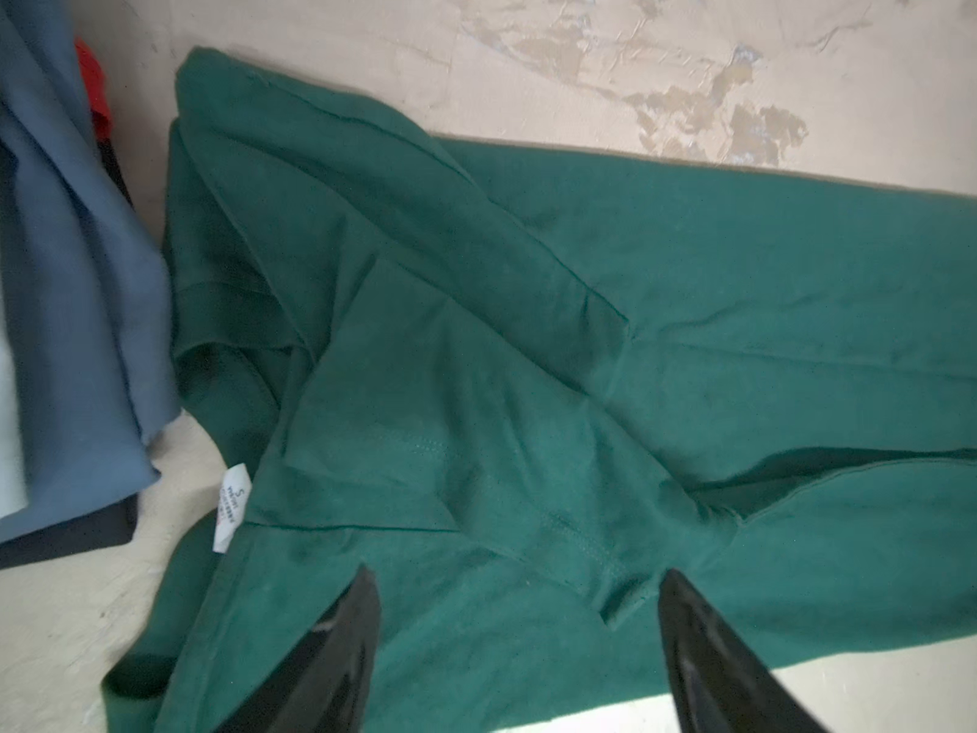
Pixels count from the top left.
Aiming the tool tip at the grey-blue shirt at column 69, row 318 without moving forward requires one hundred sixty-one millimetres to the left and thirty-two millimetres up.
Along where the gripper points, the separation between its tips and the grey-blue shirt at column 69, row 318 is seventy-eight millimetres.
